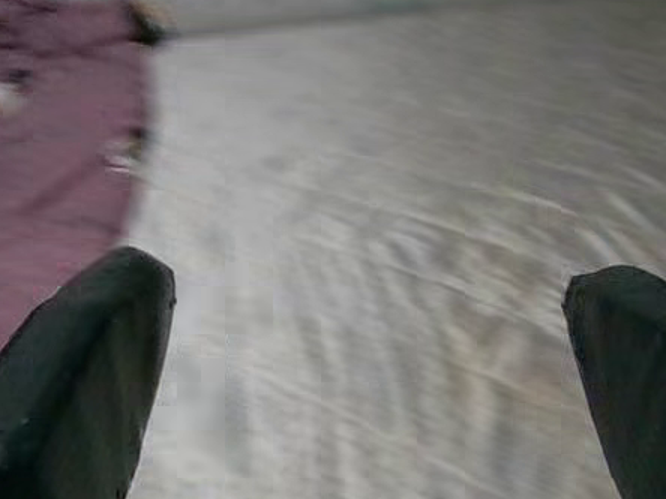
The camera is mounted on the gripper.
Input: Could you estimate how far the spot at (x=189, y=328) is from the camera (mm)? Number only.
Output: 598
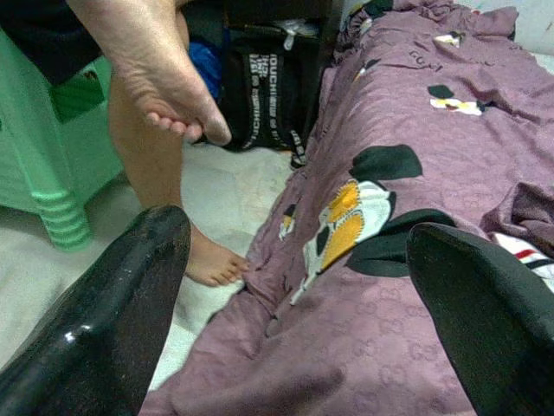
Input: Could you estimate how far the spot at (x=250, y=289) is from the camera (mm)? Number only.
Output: 726
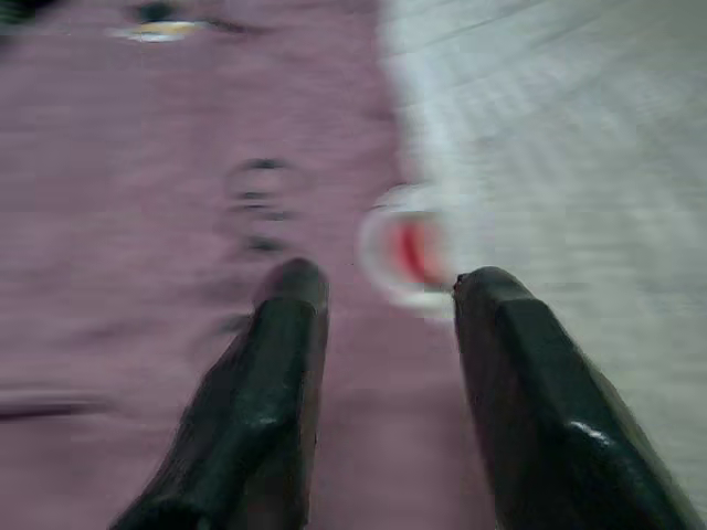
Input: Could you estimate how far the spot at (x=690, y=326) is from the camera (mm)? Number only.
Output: 234
